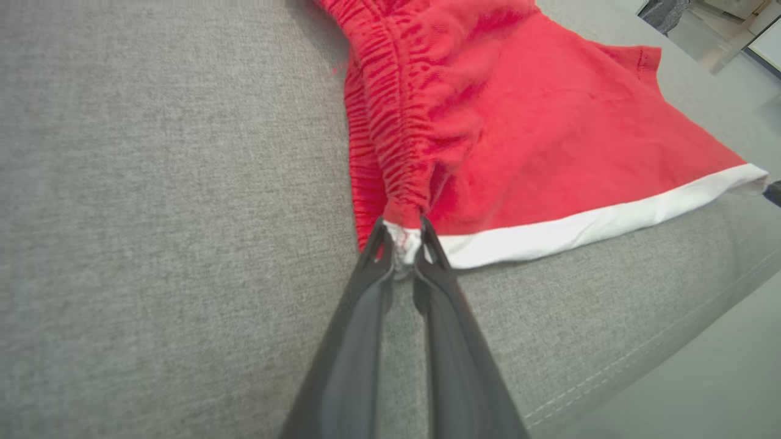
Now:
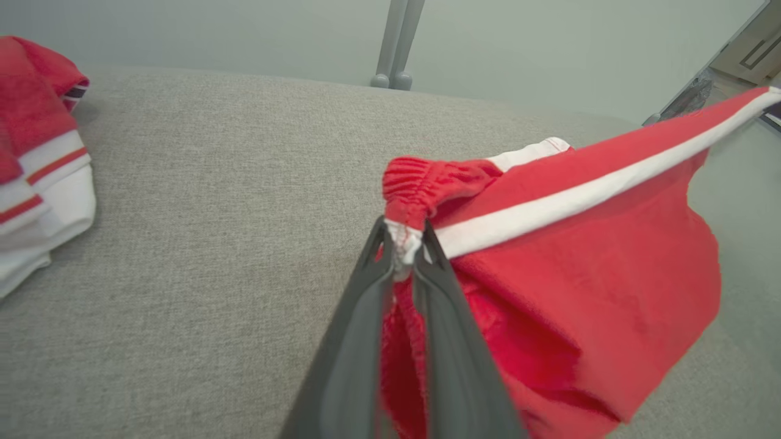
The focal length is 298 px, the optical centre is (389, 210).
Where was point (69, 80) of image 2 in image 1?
out of view
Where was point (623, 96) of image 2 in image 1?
out of view
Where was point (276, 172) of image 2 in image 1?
out of view
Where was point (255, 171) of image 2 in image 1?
out of view
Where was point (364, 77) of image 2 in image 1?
out of view
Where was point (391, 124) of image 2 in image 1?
out of view
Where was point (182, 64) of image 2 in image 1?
out of view
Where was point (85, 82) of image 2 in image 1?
out of view
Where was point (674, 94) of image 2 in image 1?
out of view
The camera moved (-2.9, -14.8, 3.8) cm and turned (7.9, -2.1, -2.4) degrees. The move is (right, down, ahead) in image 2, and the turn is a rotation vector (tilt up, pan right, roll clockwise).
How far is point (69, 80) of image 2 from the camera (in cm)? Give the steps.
Match in image 1: out of view, so can't triangulate
Depth by eye ≈ 15.4 cm
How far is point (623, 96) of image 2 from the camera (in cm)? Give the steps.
Match in image 1: out of view, so can't triangulate
Depth by eye ≈ 83.4 cm
